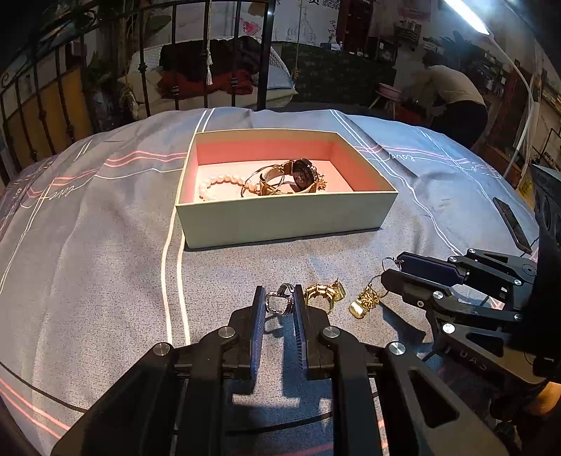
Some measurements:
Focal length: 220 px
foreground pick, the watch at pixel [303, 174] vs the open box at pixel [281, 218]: The open box
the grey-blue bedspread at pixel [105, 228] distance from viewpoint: 17.2 cm
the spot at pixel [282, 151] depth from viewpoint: 28.6 cm
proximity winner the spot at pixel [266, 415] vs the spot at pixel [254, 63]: The spot at pixel [266, 415]
